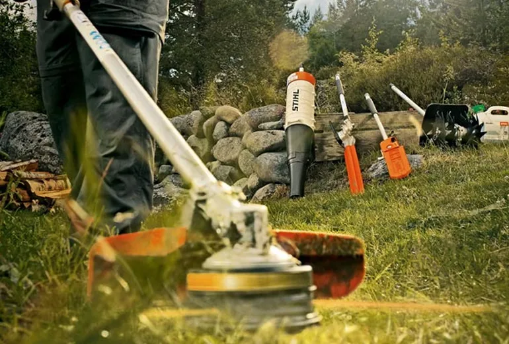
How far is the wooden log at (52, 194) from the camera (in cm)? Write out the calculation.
Edge pixels: (35, 195), (70, 192)
Physical size ≈ 31.6 cm
Apparent size = √((70 - 35)² + (195 - 192)²) = 35 px
Focal length ≈ 650 px
Distance = focal length × physical size / apparent size = 650 × 31.6 / 35 = 586.9 cm
